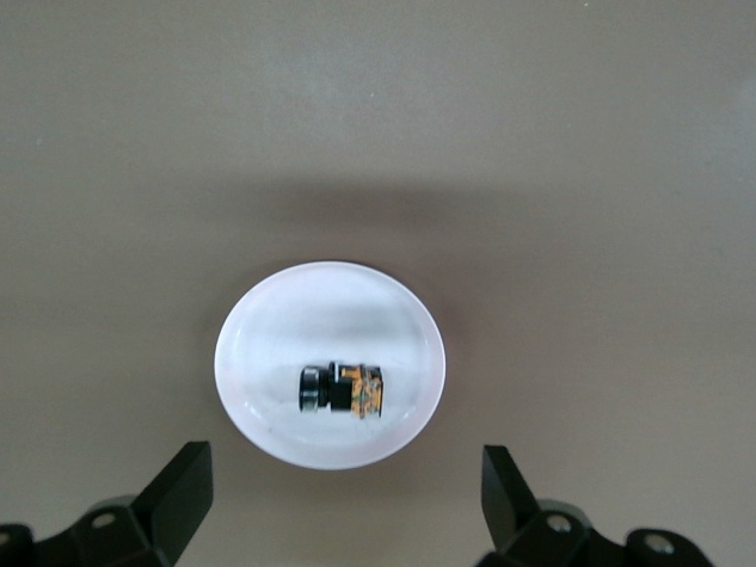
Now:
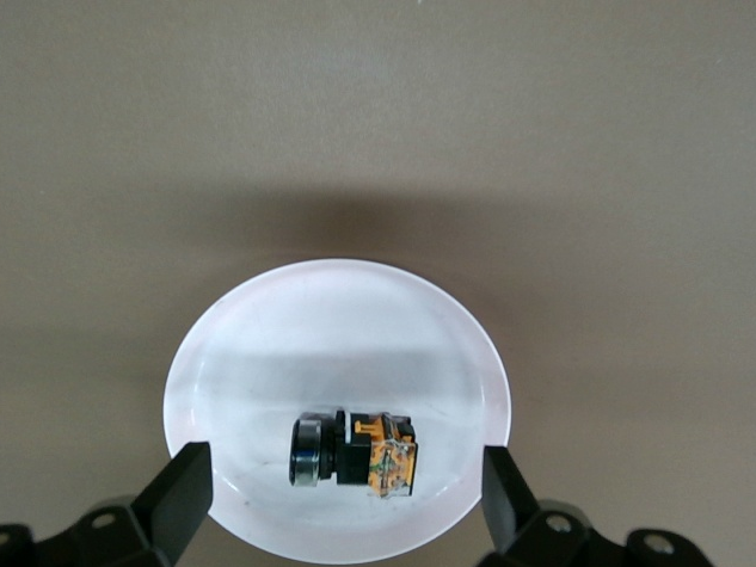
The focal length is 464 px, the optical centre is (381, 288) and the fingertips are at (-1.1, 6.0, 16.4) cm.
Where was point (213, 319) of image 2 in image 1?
[244, 304]
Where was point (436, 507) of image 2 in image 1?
[399, 427]
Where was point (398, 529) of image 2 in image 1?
[373, 442]
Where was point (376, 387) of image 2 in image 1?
[356, 346]
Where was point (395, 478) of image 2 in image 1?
[369, 405]
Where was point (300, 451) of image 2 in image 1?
[305, 389]
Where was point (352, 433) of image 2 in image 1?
[340, 376]
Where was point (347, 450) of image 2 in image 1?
[336, 387]
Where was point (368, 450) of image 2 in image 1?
[350, 386]
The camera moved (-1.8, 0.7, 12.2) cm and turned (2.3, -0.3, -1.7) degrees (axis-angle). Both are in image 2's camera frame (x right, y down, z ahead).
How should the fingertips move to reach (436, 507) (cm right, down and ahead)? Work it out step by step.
Same point in image 1: (399, 427)
Lens distortion: small
Without the rotation = (399, 427) rotated by (-2.3, 0.3, 1.7) degrees = (397, 448)
Shift in y = 448 − 507 = -59 px
Pixels from centre = 448 − 288 = 160 px
Depth = (focal length × move down − pixels from centre × move ahead) / shift = (464 × 0.7 − 160 × 12.2) / (-59) = (324.8 − 1952) / (-59) = -1627.2 / (-59) = 27.6 cm
Right of the camera = (x − centre x) × depth / focal length = (436 − 381) × 27.6 / 464 = 3.3 cm
Down from the camera = (y − centre y) × depth / focal length = (507 − 288) × 27.6 / 464 = 13.0 cm
Offset = (right, down, depth) − fingertips = (3.3, 13.0, 27.6) − (-1.1, 6.0, 16.4) = (4.4, 7.0, 11.2) cm
Is that point where the fingertips would close? no
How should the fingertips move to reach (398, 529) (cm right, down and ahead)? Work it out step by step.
Same point in image 1: (373, 442)
Lens distortion: small
Without the rotation = (373, 442) rotated by (-2.3, 0.3, 1.7) degrees = (370, 463)
Shift in y = 463 − 529 = -66 px
Pixels from centre = 463 − 288 = 175 px
Depth = (focal length × move down − pixels from centre × move ahead) / shift = (464 × 0.7 − 175 × 12.2) / (-66) = (324.8 − 2135) / (-66) = -1810.2 / (-66) = 27.4 cm
Right of the camera ≈ 1.0 cm
Down from the camera ≈ 14.4 cm
Offset = (right, down, depth) − fingertips = (1.0, 14.4, 27.4) − (-1.1, 6.0, 16.4) = (2.1, 8.4, 11.0) cm
Is that point where the fingertips would close? no
